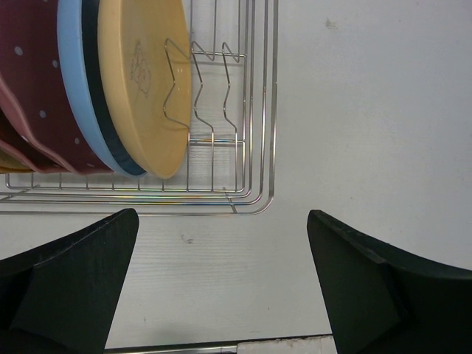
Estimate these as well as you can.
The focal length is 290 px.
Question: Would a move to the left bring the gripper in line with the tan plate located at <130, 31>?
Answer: Yes

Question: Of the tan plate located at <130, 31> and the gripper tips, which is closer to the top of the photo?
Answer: The tan plate located at <130, 31> is closer to the top edge than the gripper tips.

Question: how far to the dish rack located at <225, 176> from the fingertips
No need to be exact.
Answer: About 236 mm from the dish rack located at <225, 176>.

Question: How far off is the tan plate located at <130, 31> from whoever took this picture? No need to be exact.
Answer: Depth: 189 mm.

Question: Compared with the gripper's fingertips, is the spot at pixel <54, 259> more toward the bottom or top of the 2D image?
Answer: The spot at pixel <54, 259> is closer to the bottom edge than the gripper's fingertips.

